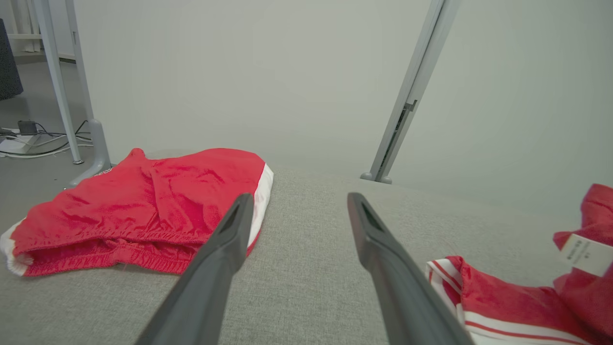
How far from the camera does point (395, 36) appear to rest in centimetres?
65.5

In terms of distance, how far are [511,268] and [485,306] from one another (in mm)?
136

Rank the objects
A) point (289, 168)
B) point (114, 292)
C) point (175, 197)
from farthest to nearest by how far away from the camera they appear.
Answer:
point (289, 168) > point (175, 197) > point (114, 292)

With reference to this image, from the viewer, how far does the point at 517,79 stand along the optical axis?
0.679 metres

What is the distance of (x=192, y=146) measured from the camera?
83.2cm

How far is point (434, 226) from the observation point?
360 millimetres

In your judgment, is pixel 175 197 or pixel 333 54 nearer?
pixel 175 197

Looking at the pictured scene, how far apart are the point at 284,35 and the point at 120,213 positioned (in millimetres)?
610

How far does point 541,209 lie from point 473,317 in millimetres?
991

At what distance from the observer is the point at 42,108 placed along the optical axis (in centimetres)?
141.5

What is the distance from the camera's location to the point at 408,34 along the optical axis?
650mm

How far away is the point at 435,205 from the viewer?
0.434 meters

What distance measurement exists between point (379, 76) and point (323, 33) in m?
0.200

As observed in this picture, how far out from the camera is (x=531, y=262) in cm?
32.3

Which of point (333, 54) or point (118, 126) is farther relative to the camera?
point (118, 126)

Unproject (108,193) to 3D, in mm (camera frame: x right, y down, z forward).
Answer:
(-259, 27, 300)

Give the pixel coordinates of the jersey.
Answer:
(504, 308)

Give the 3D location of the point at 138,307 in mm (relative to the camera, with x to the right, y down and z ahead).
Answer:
(-140, 112, 186)
